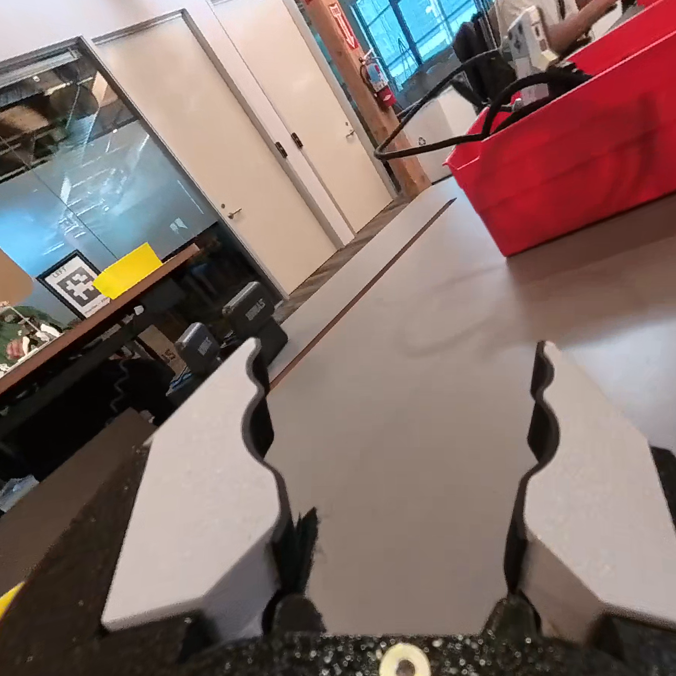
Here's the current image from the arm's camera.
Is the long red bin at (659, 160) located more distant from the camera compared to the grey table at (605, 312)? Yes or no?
yes
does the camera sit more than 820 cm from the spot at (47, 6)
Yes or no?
no
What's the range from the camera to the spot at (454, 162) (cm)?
38.6 cm from the camera.
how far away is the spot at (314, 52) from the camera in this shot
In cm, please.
497.6 cm or so.
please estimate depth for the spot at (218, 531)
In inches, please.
About 2.8 in from the camera.
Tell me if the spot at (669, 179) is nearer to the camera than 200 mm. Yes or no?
no
